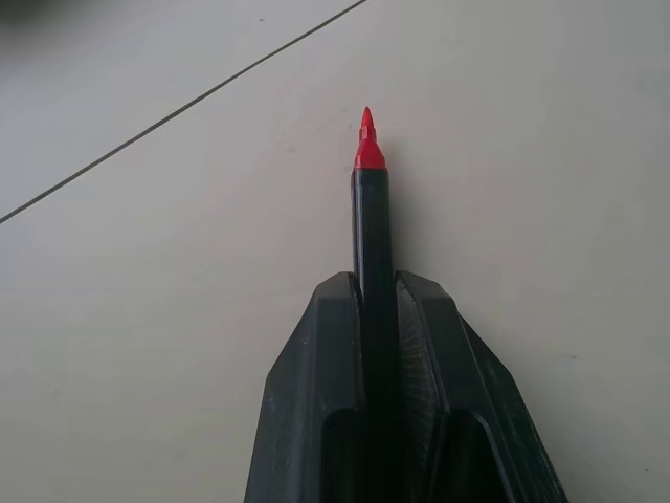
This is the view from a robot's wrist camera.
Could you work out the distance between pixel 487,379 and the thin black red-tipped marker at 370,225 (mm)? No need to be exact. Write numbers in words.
forty-six millimetres
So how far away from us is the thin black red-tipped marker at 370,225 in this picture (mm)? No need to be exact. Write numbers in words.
ninety-eight millimetres
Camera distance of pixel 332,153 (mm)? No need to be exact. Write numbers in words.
one hundred twenty-two millimetres
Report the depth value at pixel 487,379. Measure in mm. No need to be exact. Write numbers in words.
sixty-five millimetres
